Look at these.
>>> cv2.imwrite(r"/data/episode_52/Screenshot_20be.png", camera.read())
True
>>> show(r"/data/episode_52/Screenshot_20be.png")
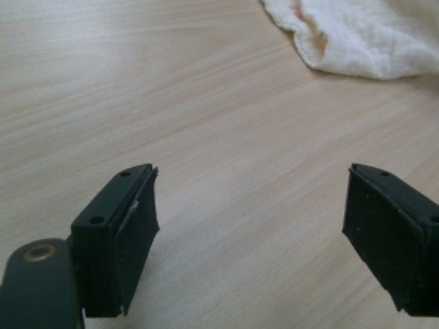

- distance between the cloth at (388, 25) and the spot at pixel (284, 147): 17.2cm
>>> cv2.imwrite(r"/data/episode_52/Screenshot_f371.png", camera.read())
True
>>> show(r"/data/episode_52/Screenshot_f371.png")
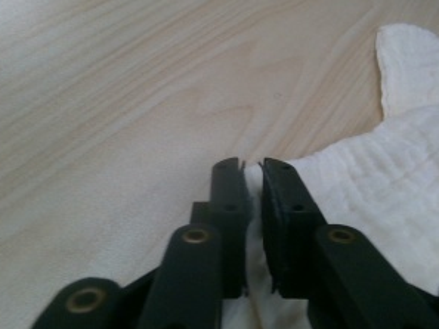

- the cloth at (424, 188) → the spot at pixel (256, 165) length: 6.0cm
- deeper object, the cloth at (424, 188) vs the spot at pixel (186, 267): the cloth at (424, 188)
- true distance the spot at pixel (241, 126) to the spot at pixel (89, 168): 5.9cm
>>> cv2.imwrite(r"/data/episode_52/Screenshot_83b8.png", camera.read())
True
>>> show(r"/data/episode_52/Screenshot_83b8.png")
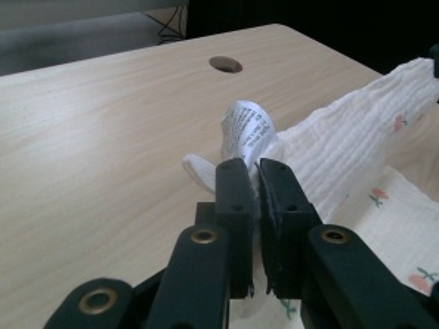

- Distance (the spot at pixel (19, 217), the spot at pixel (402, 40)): 109.5cm
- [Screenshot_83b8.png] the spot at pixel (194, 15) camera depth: 142.3cm
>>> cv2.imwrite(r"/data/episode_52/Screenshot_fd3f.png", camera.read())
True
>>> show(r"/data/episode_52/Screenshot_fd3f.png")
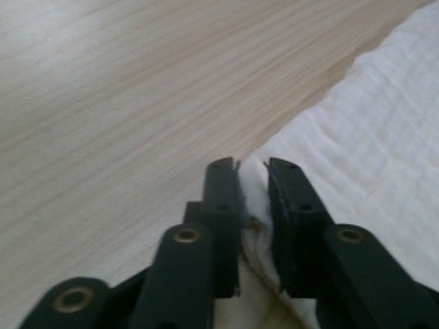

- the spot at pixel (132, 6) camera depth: 15.9cm
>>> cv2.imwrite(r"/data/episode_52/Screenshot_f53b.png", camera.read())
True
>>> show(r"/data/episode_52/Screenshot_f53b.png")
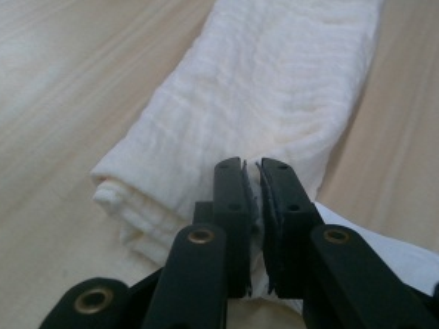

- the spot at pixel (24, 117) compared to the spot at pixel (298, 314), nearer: the spot at pixel (298, 314)
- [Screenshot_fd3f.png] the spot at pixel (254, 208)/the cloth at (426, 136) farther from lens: the cloth at (426, 136)
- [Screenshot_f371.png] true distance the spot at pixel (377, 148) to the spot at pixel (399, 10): 11.7cm
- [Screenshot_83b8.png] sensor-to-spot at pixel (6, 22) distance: 120.5cm
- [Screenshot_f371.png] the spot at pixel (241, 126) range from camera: 12.9cm
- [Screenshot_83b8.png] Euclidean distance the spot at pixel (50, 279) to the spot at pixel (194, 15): 142.8cm
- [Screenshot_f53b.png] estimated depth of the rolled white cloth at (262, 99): 13.2cm
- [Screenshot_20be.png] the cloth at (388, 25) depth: 26.2cm
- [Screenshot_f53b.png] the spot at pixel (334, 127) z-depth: 11.6cm
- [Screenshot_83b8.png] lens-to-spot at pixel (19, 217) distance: 22.5cm
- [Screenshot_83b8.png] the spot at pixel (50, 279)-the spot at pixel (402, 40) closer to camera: the spot at pixel (50, 279)
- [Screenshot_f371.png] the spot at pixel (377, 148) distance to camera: 12.2cm
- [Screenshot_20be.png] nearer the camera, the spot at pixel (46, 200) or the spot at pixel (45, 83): the spot at pixel (46, 200)
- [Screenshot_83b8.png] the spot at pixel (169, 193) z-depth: 26.7cm
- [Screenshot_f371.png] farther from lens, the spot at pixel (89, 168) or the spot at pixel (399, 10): the spot at pixel (399, 10)
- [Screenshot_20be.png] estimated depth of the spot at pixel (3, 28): 16.7cm
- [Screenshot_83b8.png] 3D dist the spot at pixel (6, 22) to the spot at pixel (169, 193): 133.2cm
